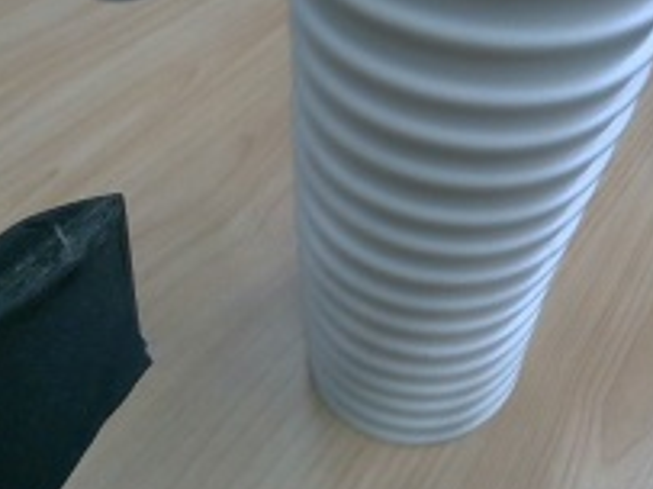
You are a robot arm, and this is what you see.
point (445, 387) depth (from camera): 23.4 cm
point (641, 281) distance from viewpoint: 30.6 cm
depth at point (146, 101): 39.1 cm
depth at point (612, 365): 28.1 cm
